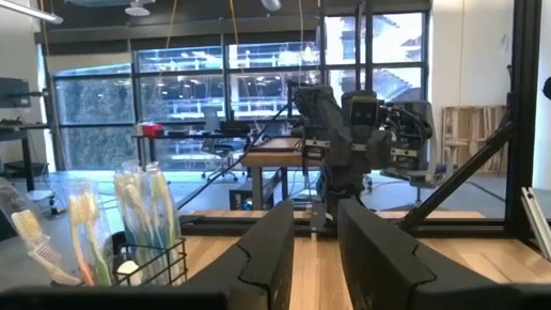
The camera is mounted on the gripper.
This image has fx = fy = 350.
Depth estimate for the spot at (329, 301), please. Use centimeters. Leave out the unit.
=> 49.6
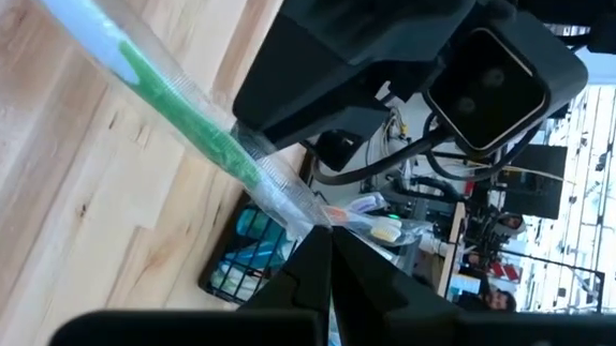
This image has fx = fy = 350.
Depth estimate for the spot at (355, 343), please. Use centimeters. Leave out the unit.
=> 7.5
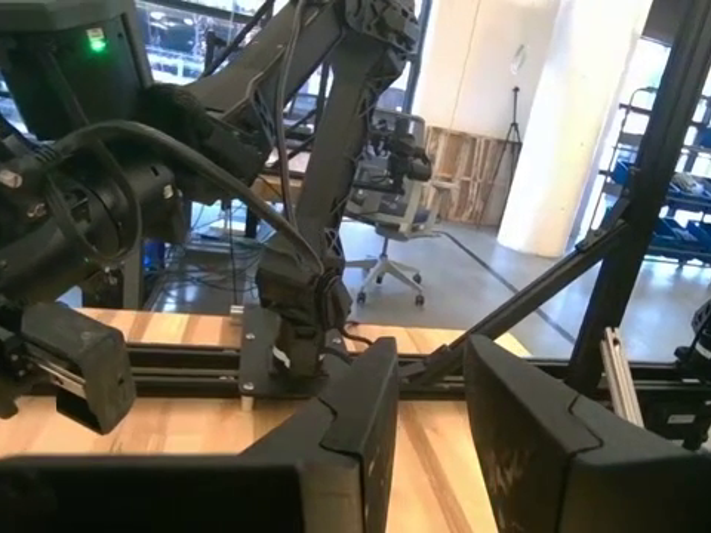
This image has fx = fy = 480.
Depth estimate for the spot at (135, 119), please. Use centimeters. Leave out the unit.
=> 26.7
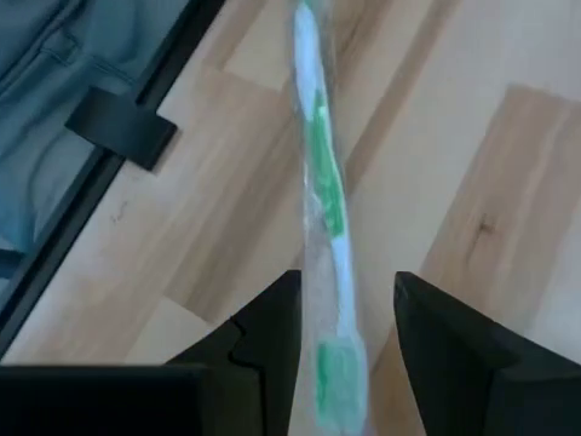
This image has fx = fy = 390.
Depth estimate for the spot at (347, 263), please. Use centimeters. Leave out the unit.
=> 14.5
